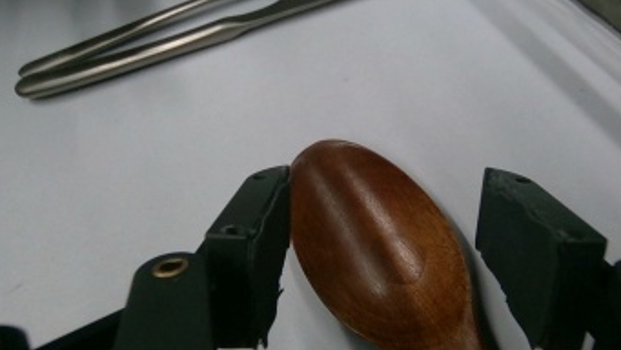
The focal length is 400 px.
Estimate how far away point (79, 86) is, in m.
0.189
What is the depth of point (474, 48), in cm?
15.3
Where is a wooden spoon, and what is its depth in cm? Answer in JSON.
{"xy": [374, 239], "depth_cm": 9.2}
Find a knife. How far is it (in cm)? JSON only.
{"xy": [55, 81], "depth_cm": 18.6}
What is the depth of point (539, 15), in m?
0.154
